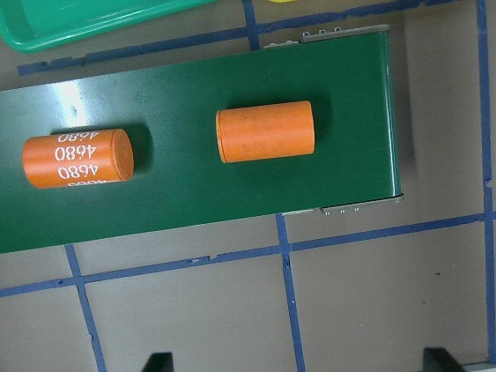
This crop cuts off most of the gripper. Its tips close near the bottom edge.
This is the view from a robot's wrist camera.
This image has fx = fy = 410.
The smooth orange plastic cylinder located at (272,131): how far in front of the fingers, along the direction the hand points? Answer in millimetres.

199

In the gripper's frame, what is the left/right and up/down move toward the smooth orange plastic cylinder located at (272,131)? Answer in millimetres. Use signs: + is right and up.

[-6, 104]

